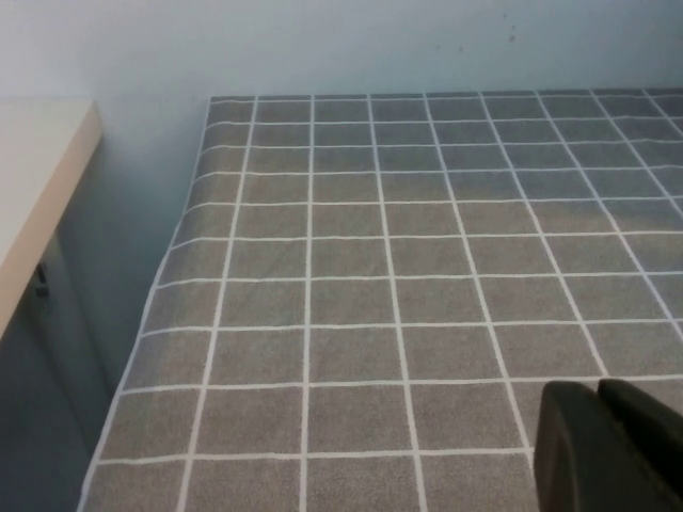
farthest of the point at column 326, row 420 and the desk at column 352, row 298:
The desk at column 352, row 298
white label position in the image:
White label not visible
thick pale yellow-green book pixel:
Not in the image
